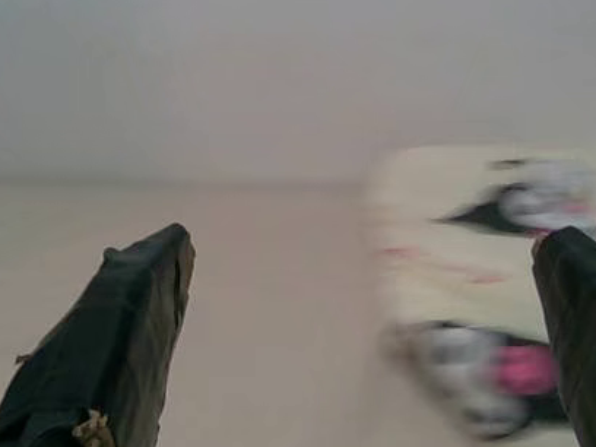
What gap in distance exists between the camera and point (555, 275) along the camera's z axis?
0.324 feet

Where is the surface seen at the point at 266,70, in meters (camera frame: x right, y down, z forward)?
(-0.047, -0.228, 0.874)

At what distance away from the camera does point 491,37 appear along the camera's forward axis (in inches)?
31.40

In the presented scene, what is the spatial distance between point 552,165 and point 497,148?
0.077 meters

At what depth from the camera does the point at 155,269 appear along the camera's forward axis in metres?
0.088

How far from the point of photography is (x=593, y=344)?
8.5 cm

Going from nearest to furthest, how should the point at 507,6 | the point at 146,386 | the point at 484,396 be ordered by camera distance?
the point at 146,386 → the point at 484,396 → the point at 507,6

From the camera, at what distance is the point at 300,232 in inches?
32.73

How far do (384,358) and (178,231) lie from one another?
0.536 metres

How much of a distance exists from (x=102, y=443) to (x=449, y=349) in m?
0.458

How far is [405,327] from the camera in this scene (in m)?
0.551

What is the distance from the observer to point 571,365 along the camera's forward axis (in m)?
0.093

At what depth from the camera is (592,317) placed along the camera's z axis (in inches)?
3.34

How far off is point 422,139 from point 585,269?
812 millimetres

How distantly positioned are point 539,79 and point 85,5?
2.228ft

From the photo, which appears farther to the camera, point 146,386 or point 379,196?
point 379,196

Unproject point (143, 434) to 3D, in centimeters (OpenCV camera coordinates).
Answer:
(-2.0, 2.8, 8.0)

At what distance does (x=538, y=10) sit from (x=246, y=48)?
0.413 m

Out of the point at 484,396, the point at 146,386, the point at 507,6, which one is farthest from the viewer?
the point at 507,6

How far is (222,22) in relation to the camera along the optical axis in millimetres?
854

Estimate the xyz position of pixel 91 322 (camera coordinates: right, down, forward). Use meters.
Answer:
(-0.026, 0.012, 0.076)

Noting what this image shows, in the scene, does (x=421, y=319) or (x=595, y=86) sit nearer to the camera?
(x=421, y=319)

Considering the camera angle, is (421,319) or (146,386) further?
(421,319)
